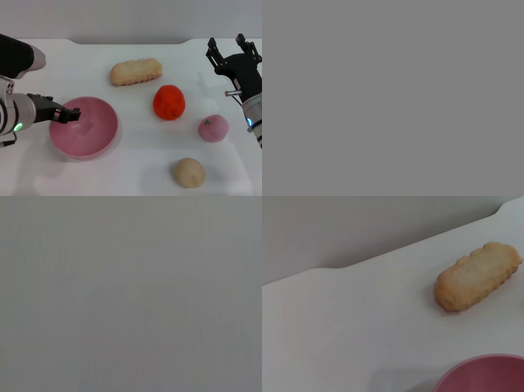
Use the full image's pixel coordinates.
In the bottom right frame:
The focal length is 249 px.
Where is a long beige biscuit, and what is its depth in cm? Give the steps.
Location: (476, 275)
Opposite edges: (461, 257), (490, 293)
Apparent size = sqrt((490 - 461)^2 + (293 - 257)^2) = 46 px
Actual size ≈ 6.6 cm
Depth = focal length * actual size / apparent size = 249 * 6.6 / 46 = 35.7 cm
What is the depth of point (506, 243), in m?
0.43
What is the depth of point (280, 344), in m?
0.34
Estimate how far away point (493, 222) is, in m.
0.47
